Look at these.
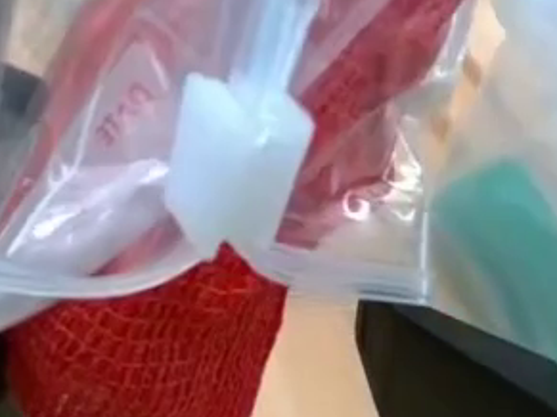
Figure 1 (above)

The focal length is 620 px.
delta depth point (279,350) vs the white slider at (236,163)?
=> Depth difference is 9.1 inches.
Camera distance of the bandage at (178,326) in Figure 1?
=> Its depth is about 3.5 inches.
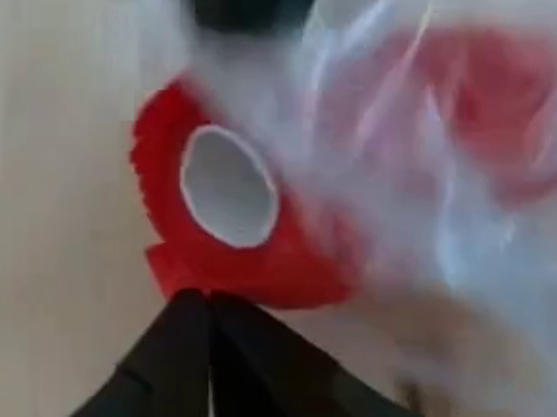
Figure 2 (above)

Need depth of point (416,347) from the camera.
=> 5.9 inches from the camera.
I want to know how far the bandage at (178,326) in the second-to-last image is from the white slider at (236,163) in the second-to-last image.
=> ~1.0 inches
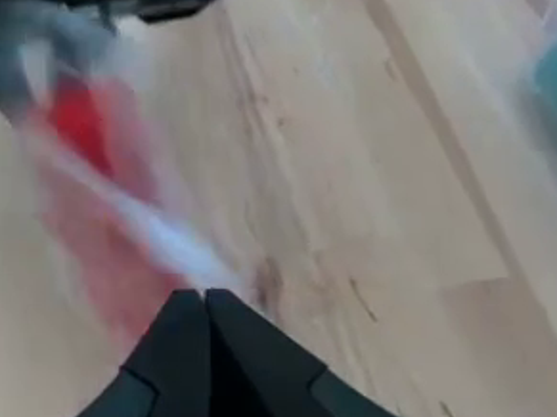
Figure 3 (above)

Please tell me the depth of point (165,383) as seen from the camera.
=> Its depth is about 2.7 inches.
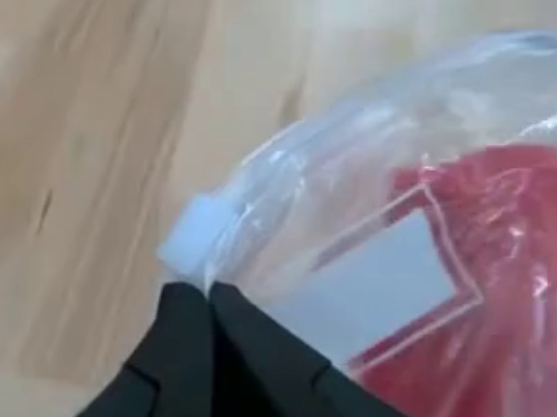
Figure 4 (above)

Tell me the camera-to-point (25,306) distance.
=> Somewhere near 7.5 inches.
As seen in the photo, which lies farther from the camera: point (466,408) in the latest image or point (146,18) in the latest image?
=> Point (146,18) in the latest image is farther.
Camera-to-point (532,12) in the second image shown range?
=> Roughly 9.5 inches from the viewpoint.
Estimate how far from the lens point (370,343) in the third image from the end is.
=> Maybe 5.8 inches.
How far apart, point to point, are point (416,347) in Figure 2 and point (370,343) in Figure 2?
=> About 0.4 inches.
